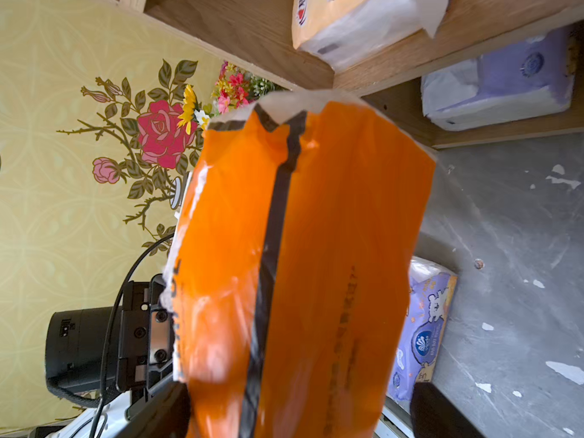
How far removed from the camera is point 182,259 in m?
0.09

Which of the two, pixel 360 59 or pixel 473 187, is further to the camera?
pixel 473 187

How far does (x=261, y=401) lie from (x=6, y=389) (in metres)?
0.72

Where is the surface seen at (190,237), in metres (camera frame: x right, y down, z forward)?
(-0.031, 0.006, 0.089)

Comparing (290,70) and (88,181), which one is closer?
(290,70)

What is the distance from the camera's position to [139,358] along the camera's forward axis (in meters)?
0.19

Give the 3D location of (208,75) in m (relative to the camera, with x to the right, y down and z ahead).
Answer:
(-0.175, -0.282, 0.624)

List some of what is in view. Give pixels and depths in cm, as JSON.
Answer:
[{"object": "lavender pack", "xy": [497, 86], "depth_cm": 23.0}]

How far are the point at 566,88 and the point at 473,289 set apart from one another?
0.589 ft

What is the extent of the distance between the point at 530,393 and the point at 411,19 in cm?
30.0

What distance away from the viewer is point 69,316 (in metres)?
0.22

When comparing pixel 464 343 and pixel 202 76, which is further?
pixel 202 76

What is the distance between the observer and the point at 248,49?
0.20 meters

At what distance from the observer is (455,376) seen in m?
0.30

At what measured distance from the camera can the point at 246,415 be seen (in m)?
0.07

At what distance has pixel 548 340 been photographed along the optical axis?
9.53 inches

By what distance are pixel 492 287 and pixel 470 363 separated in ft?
0.25

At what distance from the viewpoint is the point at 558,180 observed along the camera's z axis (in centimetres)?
25.2
